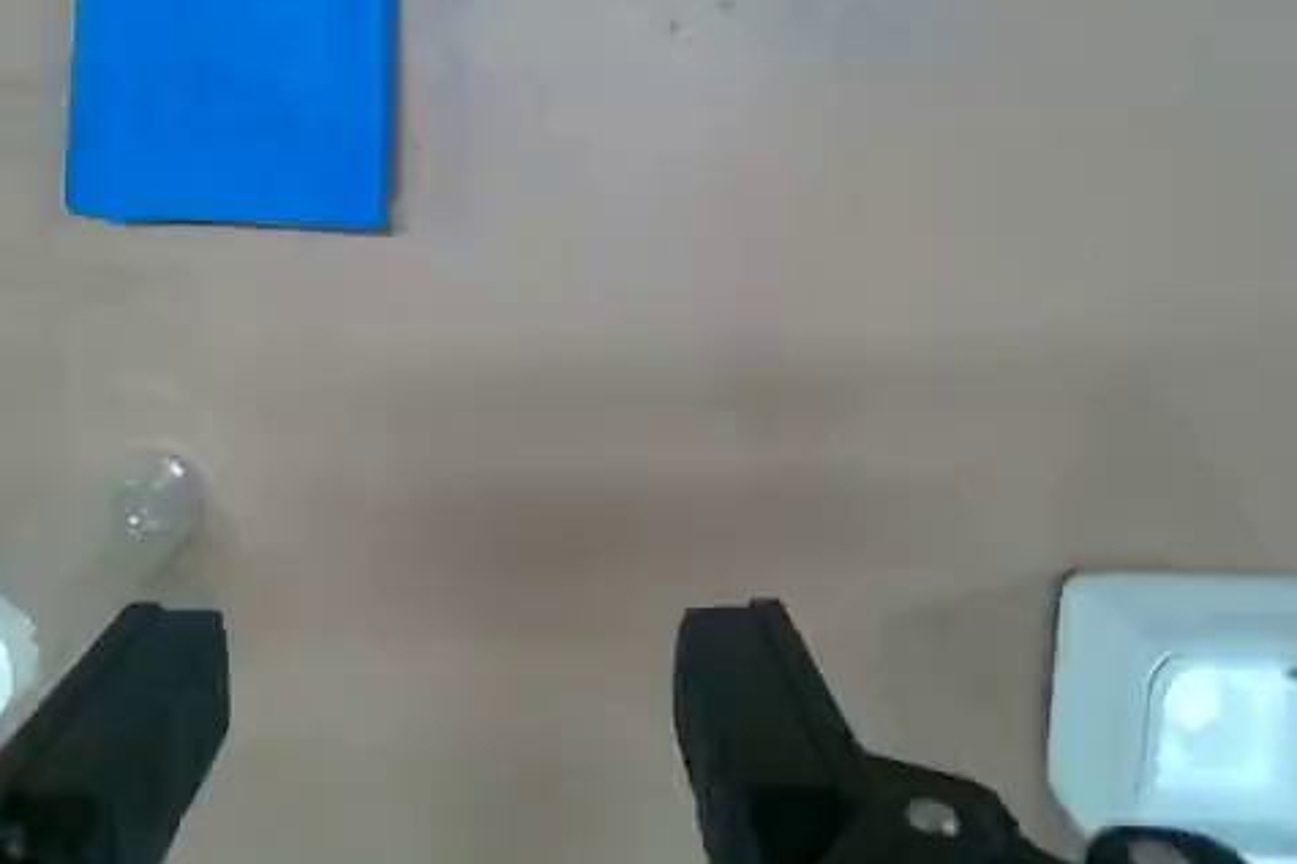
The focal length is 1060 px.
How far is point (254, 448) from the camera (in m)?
0.641
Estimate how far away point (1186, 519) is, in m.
0.609
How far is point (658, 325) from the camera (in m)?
0.616
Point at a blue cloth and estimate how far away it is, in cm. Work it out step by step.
Location: (235, 14)
Opposite edges: (74, 45), (392, 59)
Size in pixels = sqrt((392 - 74)**2 + (59 - 45)**2) = 318 px
Actual size ~ 17.6 cm
Depth = focal length * actual size / size in pixels = 1060 * 17.6 / 318 = 58.7 cm
